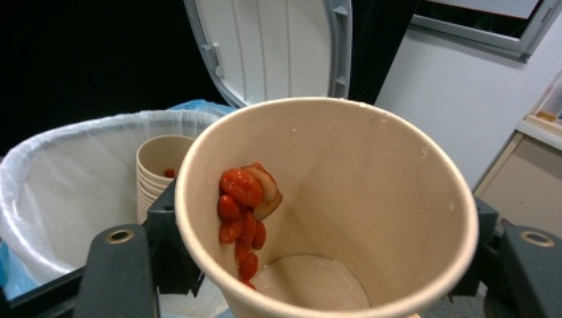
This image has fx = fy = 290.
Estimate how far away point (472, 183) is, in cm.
132.8
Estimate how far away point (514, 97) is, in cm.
114.6
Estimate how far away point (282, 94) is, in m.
0.26
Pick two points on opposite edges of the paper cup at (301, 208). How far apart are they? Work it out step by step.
Real size ≈ 7.0 cm
Edge pixels: (175, 208), (475, 208)
Size in the image = 475 - 175 = 300 px
